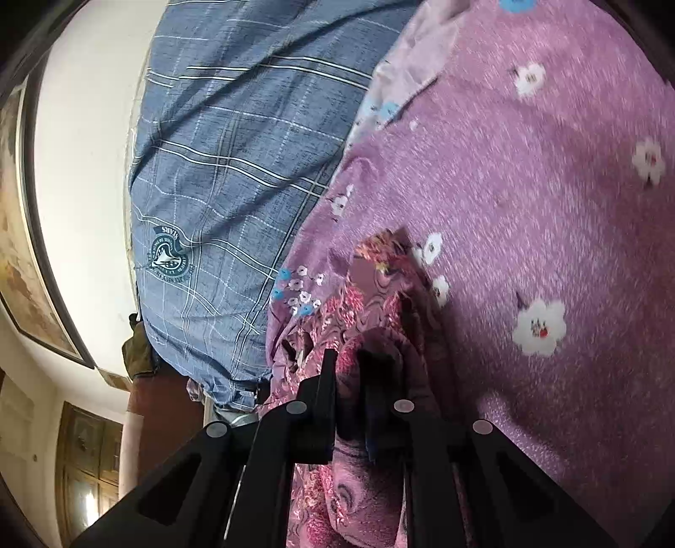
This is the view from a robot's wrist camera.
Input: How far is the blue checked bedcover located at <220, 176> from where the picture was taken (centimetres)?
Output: 31.5 cm
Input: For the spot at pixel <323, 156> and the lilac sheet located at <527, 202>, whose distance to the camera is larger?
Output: the spot at pixel <323, 156>
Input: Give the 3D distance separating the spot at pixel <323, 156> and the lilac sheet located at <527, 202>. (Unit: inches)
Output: 9.7 in
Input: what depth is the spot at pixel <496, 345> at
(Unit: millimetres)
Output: 97 mm
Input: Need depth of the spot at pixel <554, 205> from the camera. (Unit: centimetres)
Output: 7.3 cm
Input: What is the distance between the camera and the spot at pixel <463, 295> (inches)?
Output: 4.8 in
